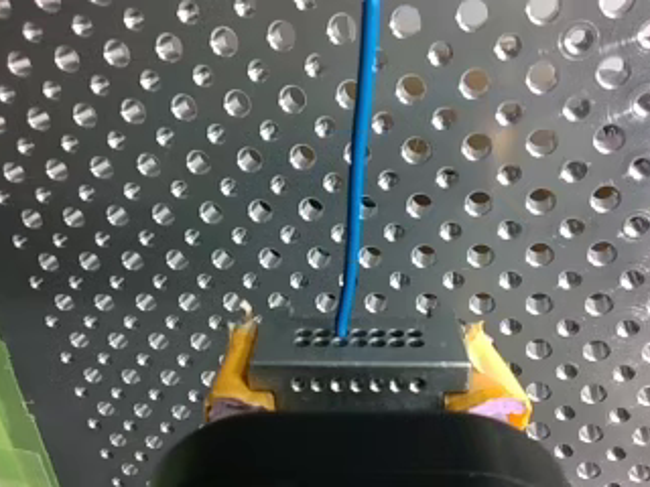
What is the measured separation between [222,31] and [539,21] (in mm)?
99

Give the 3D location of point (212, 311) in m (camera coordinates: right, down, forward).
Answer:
(-0.047, 0.029, 0.258)

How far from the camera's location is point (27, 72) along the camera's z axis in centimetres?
22.9

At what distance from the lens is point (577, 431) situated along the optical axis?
240 mm

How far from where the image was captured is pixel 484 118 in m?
0.195

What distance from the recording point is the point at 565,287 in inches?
8.44

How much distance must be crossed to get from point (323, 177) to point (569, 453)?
153 millimetres

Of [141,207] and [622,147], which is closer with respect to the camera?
[622,147]

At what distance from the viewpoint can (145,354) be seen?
0.278 m

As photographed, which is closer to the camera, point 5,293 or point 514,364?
point 514,364

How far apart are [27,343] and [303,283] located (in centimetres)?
14.3

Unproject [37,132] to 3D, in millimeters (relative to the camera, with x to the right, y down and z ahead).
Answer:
(-108, -42, 238)

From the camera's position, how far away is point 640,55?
0.177 m

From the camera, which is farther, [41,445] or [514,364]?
[41,445]

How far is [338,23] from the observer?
19.4 centimetres

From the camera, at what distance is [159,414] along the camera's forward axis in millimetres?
294

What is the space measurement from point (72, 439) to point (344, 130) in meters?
0.222
